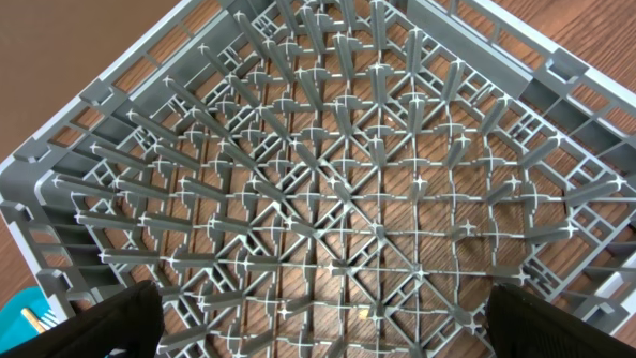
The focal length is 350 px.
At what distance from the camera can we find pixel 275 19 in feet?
1.492

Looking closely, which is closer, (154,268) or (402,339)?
(402,339)

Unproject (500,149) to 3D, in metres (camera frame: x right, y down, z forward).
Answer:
(0.194, -0.031, 0.364)

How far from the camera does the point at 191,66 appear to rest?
0.435m

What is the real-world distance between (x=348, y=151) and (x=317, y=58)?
5.22 inches

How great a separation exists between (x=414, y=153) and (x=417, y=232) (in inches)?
3.35

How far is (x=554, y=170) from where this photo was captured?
0.337 metres

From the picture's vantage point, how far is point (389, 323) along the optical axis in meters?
0.349

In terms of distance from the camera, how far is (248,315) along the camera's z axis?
0.379 m

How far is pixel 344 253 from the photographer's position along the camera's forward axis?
37.2 centimetres

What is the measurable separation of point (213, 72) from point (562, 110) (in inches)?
15.90

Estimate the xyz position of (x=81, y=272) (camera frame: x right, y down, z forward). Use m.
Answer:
(-0.254, 0.101, 0.377)

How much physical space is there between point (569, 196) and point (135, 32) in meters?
0.561

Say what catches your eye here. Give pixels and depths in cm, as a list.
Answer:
- rack (338,175): 38.8 cm

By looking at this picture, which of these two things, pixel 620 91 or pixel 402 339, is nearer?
pixel 620 91

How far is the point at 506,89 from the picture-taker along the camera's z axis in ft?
1.190

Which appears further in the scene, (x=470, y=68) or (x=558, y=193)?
(x=470, y=68)

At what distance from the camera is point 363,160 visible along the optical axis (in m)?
0.392
